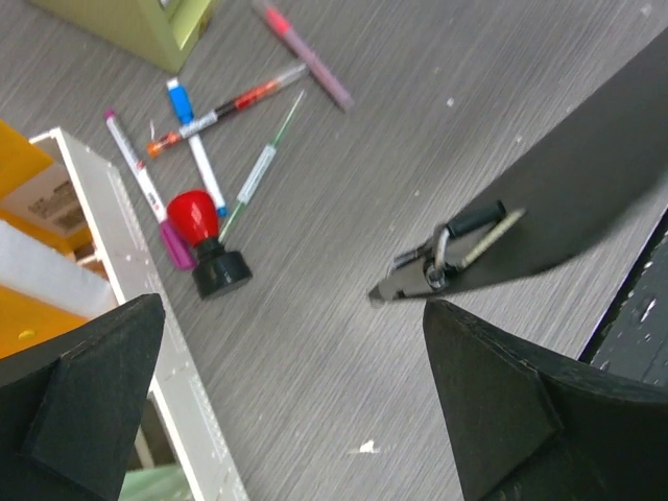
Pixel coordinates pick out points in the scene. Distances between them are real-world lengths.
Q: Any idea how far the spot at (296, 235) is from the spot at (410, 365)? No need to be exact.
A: Between the spot at (296, 235) and the spot at (410, 365), the distance is 13 centimetres.
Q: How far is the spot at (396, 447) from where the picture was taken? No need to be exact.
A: From the lens, the spot at (396, 447) is about 34 centimetres away.
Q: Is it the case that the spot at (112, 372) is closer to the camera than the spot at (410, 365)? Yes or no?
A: yes
